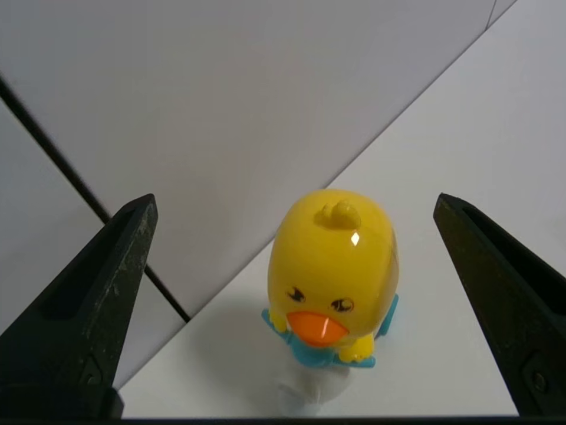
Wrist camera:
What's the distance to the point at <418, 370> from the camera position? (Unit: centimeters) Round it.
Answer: 21 cm
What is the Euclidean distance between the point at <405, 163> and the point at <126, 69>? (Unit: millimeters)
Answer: 226 mm
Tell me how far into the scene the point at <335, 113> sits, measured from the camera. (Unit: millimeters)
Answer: 249 mm
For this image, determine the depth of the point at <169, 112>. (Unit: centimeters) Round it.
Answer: 15 cm
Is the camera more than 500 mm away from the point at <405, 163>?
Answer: no
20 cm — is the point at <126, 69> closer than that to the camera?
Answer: yes
